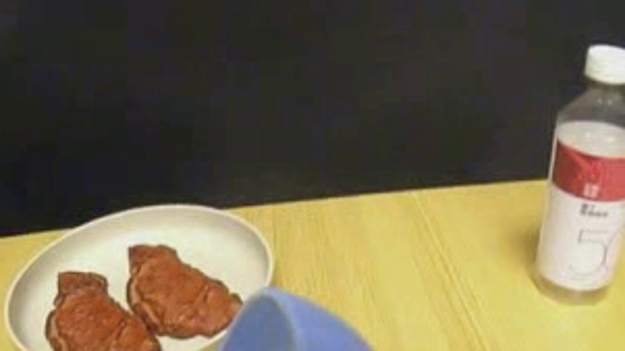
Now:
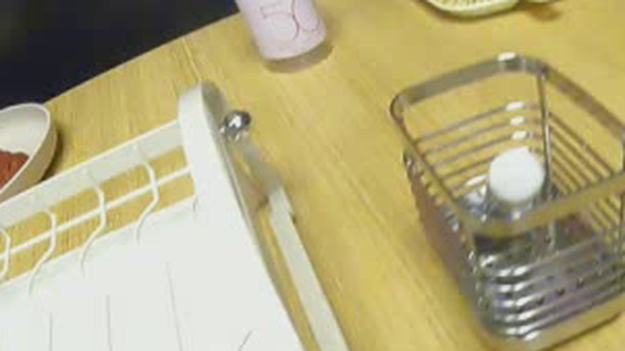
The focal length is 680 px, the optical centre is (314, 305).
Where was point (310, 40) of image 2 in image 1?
[603, 277]
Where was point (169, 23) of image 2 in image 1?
[400, 168]
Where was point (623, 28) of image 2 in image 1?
out of view
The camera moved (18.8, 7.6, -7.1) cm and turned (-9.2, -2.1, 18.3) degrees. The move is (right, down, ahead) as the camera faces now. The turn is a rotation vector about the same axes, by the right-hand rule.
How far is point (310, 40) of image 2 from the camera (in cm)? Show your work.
In image 1: (603, 277)
Lens distortion: too large to triangulate
Estimated depth ≈ 49.0 cm
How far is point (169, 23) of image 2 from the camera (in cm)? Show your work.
In image 1: (400, 168)
Lens distortion: too large to triangulate
Estimated depth ≈ 68.5 cm
